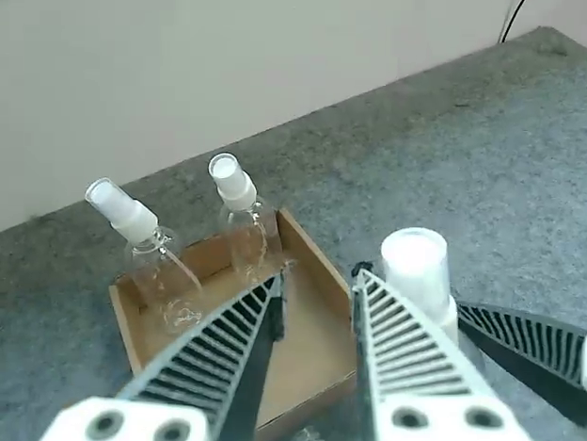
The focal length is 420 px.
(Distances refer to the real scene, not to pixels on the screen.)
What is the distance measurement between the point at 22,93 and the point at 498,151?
18.46 inches

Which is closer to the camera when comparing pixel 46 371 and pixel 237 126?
pixel 46 371

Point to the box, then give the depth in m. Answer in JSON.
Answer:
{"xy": [127, 325], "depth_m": 0.300}

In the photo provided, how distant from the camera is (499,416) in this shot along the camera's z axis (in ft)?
0.241

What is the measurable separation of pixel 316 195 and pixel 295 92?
5.93 inches

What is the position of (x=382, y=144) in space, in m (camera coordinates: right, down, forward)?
(0.101, -0.086, 0.484)

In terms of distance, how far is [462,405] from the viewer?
0.076 meters

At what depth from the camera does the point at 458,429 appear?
0.071 metres

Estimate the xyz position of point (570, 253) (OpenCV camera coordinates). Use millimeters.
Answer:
(235, 28, 360)

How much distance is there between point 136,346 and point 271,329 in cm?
20.7

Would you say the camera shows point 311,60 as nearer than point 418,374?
No

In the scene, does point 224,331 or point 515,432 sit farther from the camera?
point 224,331

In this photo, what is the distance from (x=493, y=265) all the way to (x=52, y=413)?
358 mm

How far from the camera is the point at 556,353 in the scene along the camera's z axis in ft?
0.470

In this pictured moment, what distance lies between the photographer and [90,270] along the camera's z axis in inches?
15.41

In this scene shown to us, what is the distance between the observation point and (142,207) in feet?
0.858

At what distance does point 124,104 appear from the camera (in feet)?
1.386

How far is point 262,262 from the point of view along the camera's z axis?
0.337 metres
